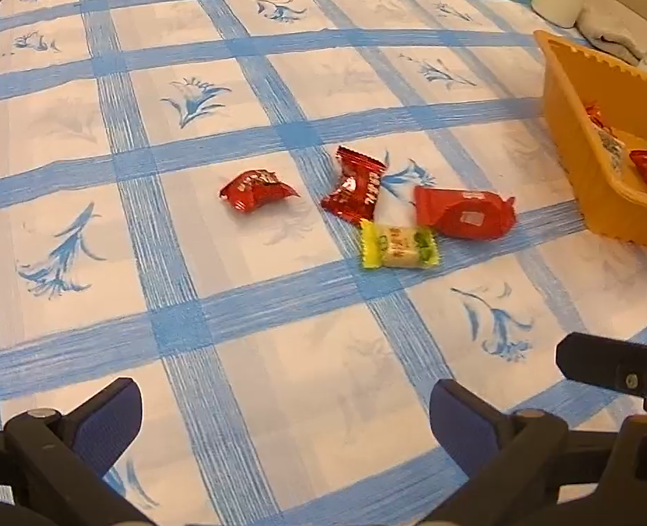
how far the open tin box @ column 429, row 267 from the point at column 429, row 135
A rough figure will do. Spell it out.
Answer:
Can't see any open tin box
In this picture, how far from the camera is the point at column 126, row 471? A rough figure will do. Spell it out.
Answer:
Two hundred nine millimetres
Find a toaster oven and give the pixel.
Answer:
Not in view
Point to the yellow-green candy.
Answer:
column 399, row 245
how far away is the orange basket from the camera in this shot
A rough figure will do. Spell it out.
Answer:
Three hundred thirty-eight millimetres
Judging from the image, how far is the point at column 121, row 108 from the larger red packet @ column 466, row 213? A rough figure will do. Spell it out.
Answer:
Two hundred forty-seven millimetres
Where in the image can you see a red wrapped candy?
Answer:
column 356, row 185
